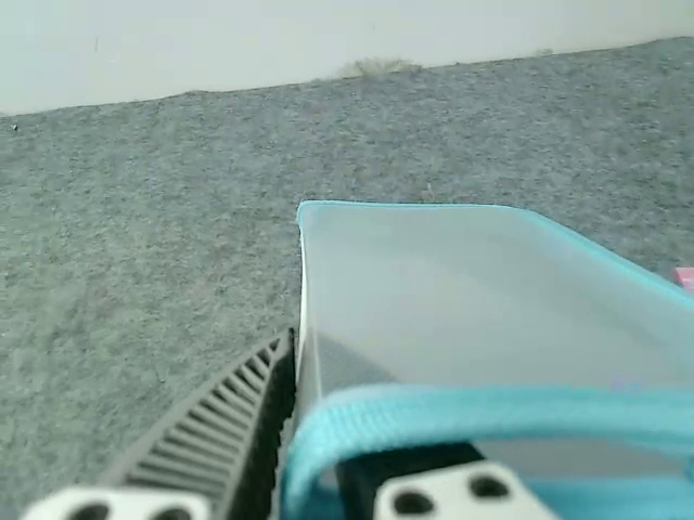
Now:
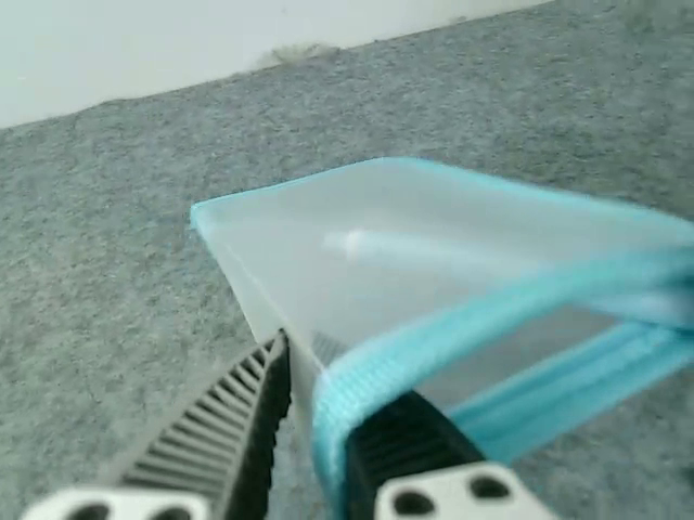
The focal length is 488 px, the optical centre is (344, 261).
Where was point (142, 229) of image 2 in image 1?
[215, 219]
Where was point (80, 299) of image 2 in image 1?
[152, 279]
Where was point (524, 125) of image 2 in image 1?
[604, 166]
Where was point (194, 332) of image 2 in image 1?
[258, 327]
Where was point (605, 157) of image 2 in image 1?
[688, 210]
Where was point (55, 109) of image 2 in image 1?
[141, 93]
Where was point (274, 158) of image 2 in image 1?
[349, 167]
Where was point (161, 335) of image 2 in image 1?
[226, 325]
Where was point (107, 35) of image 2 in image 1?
[202, 28]
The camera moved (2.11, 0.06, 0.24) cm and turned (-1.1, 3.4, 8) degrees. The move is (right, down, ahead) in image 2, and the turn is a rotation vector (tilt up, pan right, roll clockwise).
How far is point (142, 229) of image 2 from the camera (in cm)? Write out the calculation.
Same point in image 1: (215, 219)
Lens distortion: small
Without the rotation = (215, 219) rotated by (1.1, -3.4, -8) degrees = (178, 230)
Shift in x = 178 - 142 = 36 px
Pixels from centre = 178 - 344 = -166 px
Depth = (focal length · move right - pixels from centre · move ahead) / shift = (488 · 2.11 - (-166) · 0.24) / 36 = (1029.68 - (-39.84)) / 36 = 1069.52 / 36 = 29.7 cm
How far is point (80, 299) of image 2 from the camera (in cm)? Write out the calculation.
Same point in image 1: (152, 279)
Lens distortion: small
Without the rotation = (152, 279) rotated by (1.1, -3.4, -8) degrees = (122, 299)
Shift in x = 122 - 80 = 42 px
Pixels from centre = 122 - 344 = -222 px
Depth = (focal length · move right - pixels from centre · move ahead) / shift = (488 · 2.11 - (-222) · 0.24) / 42 = (1029.68 - (-53.28)) / 42 = 1082.96 / 42 = 25.8 cm
